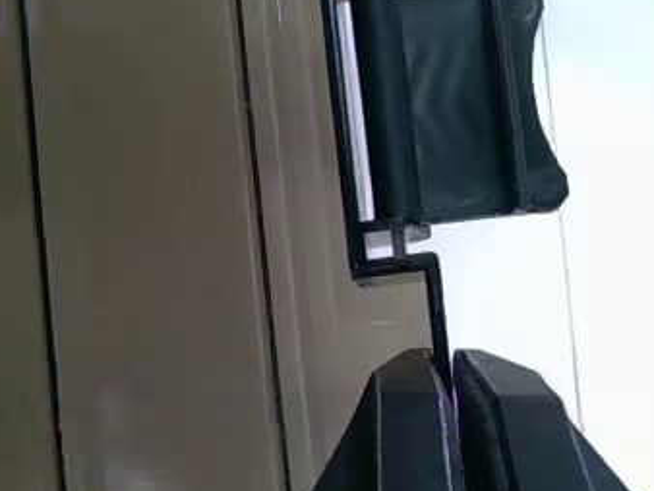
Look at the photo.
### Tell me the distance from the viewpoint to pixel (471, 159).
That's 105 millimeters.

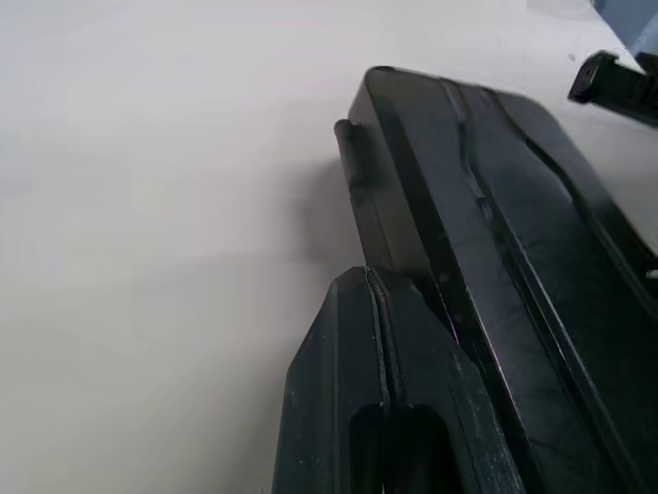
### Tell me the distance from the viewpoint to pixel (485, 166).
That's 112 millimeters.

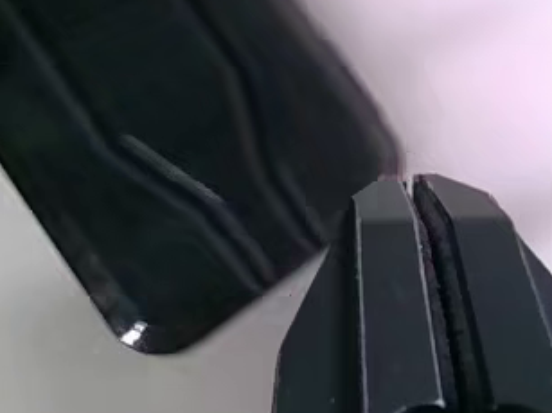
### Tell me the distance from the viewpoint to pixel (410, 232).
That's 75 millimeters.

